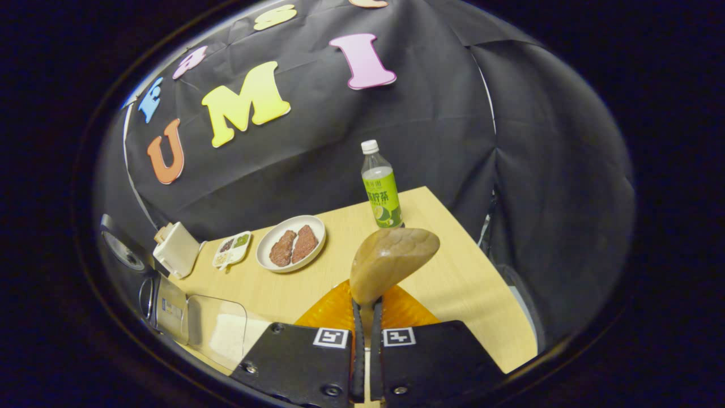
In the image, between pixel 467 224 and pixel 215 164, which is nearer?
pixel 215 164

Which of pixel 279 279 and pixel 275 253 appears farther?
pixel 275 253

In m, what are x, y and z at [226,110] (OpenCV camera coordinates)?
(-0.524, -0.424, 0.447)

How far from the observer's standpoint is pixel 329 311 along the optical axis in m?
0.09

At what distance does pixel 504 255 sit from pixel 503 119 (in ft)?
2.64

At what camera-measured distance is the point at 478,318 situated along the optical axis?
0.17 m

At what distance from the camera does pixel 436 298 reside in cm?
22.6

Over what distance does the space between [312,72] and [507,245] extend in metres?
1.24

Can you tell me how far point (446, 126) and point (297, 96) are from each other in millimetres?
542

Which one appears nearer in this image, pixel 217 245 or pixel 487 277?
pixel 487 277

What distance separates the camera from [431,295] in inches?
9.24

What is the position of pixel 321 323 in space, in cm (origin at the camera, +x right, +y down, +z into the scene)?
(-2.3, 7.2, 7.9)

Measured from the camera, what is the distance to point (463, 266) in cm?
25.9

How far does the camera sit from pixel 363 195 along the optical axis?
0.69 m

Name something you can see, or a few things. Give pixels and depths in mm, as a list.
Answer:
- light-brown wooden spoon (390, 260): 79 mm
- pale wooden table (453, 284): 238 mm
- small divided white dish (232, 249): 468 mm

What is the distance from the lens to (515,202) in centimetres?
59.5

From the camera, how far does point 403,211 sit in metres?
0.45

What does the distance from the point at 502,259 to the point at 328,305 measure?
3.654ft
